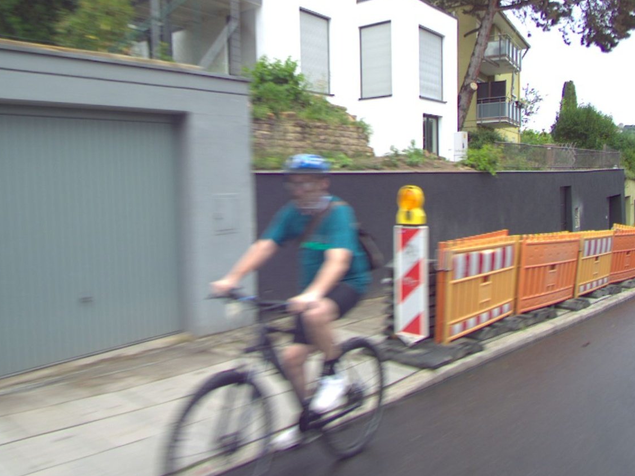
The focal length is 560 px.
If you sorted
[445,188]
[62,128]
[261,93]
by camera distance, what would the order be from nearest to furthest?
[62,128], [445,188], [261,93]

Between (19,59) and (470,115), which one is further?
(470,115)

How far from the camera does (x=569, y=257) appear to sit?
8.80 meters

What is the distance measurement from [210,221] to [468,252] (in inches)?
111

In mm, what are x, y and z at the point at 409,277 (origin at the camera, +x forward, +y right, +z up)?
(5583, 857, -359)

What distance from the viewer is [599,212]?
1887 cm

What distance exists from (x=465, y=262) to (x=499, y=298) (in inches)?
46.3

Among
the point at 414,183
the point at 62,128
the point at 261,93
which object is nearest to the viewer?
the point at 62,128

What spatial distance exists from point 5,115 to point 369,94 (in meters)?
15.4

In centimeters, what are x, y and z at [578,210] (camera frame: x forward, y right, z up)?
(1682, 719, 79)

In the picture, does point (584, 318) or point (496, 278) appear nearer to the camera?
point (496, 278)

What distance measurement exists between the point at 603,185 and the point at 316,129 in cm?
1174

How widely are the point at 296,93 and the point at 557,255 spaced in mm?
6485

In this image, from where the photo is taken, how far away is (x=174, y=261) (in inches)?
248

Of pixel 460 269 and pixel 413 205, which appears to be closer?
pixel 460 269

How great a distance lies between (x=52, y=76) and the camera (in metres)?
4.75

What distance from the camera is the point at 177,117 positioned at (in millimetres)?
6196

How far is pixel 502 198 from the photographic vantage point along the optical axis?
41.1 ft

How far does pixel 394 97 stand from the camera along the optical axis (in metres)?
18.5

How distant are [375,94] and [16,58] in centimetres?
1544

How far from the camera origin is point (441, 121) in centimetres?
2109

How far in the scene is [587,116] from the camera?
23906 mm

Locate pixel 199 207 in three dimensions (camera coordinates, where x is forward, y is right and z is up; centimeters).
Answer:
(623, -135, 33)
